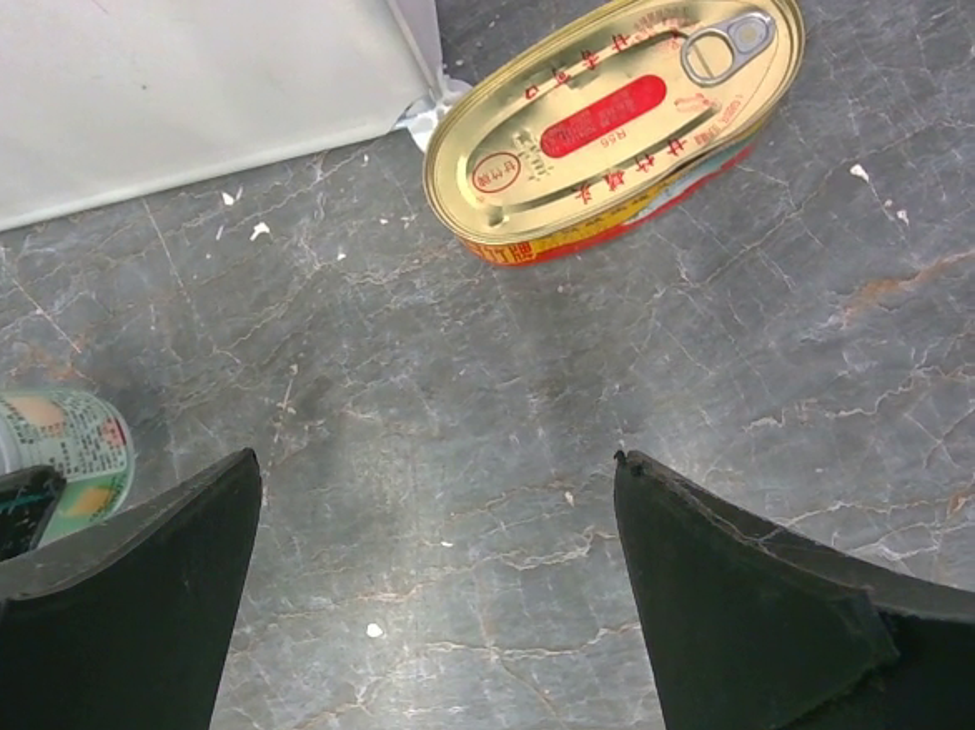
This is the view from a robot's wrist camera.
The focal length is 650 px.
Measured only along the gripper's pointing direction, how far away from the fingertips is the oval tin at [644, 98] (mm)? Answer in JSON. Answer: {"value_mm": 161}
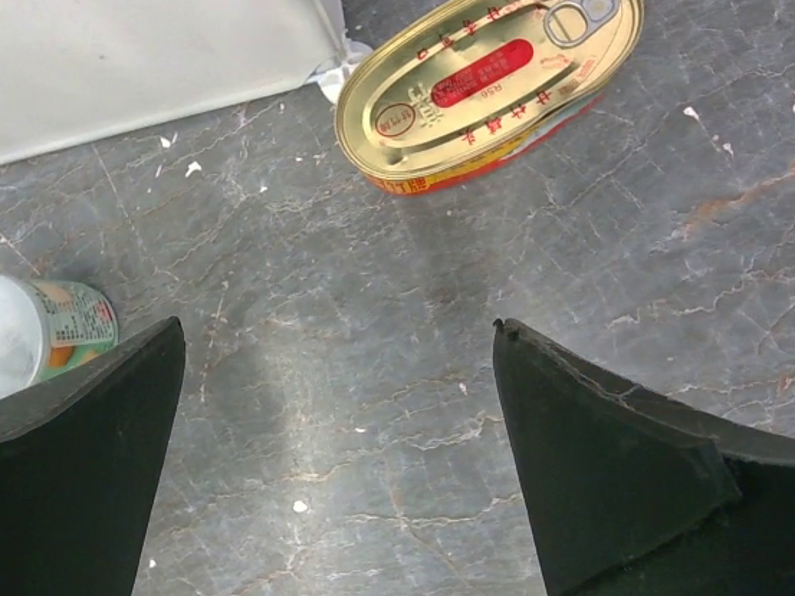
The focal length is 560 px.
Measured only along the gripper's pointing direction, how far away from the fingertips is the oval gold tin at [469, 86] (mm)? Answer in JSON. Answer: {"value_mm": 152}
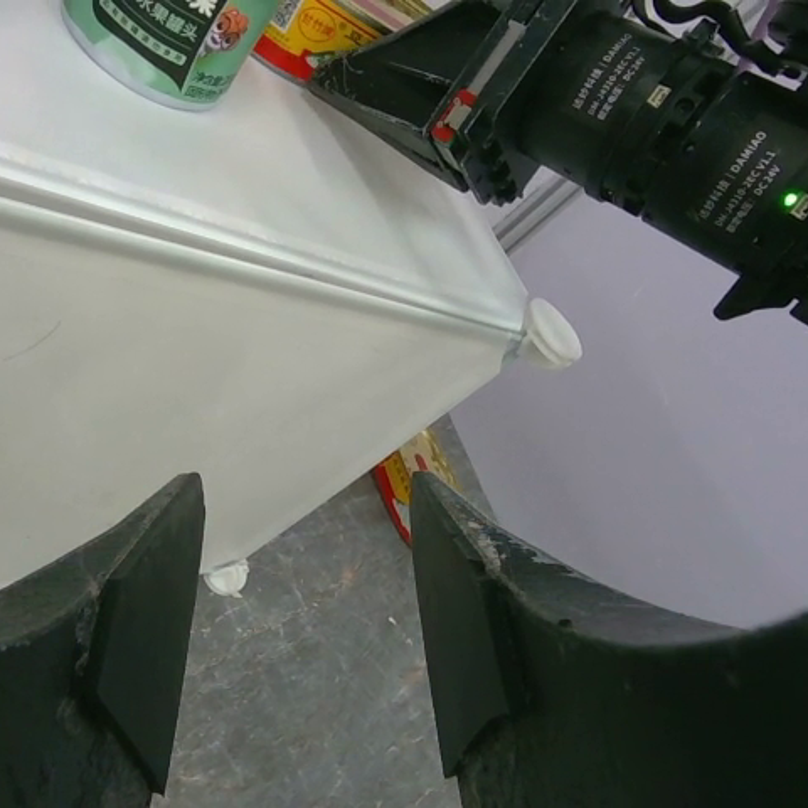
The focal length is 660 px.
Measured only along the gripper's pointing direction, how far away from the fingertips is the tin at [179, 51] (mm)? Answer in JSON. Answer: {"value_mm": 149}
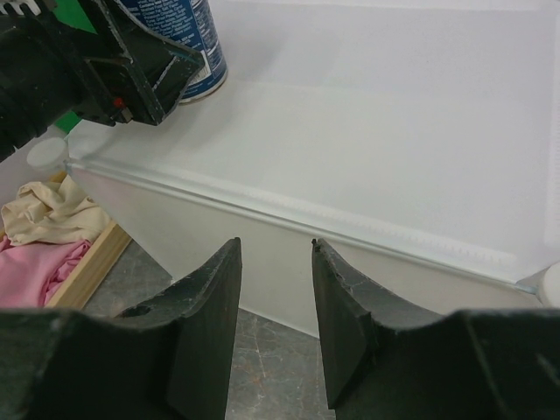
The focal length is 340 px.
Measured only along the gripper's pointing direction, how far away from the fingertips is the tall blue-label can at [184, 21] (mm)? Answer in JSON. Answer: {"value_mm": 207}
